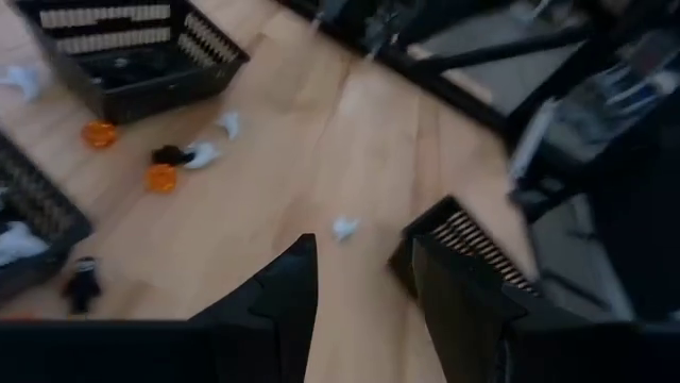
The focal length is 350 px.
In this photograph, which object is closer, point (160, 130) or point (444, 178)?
point (160, 130)

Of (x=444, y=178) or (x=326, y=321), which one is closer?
(x=326, y=321)

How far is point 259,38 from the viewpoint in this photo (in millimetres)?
495

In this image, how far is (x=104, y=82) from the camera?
0.309 m

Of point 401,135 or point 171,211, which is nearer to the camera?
point 171,211

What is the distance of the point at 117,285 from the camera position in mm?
227

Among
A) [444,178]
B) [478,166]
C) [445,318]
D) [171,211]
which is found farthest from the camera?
[478,166]

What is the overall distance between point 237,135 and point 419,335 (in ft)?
0.875

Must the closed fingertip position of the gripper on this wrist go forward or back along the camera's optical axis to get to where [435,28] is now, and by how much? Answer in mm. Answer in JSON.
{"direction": "forward", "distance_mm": 103}

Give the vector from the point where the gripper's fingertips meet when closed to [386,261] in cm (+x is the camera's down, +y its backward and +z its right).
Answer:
(4.9, -24.1, 3.4)

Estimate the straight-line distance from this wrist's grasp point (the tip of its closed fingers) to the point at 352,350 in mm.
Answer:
198

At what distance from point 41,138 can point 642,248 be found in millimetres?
780

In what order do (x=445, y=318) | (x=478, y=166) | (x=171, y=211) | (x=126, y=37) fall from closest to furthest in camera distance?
(x=445, y=318)
(x=171, y=211)
(x=126, y=37)
(x=478, y=166)

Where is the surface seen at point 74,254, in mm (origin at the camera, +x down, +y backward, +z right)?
(40, -226, -178)

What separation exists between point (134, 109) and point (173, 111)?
0.160 ft

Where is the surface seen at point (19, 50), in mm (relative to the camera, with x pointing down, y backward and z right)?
(-126, -300, -284)

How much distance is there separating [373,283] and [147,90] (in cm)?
26.1

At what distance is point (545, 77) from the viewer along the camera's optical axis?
2.209ft

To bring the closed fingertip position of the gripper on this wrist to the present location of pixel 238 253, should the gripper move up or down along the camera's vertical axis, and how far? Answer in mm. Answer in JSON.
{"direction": "down", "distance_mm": 30}

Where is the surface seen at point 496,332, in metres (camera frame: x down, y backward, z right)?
(0.026, -0.063, 0.029)

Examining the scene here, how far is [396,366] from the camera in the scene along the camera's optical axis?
286 millimetres

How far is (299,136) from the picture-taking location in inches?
15.95

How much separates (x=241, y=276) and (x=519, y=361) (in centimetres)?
24.3

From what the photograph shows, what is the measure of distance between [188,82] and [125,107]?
0.201 ft

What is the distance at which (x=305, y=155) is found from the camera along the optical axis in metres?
0.390

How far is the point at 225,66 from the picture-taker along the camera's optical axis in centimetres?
34.5

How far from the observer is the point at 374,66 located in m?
0.616
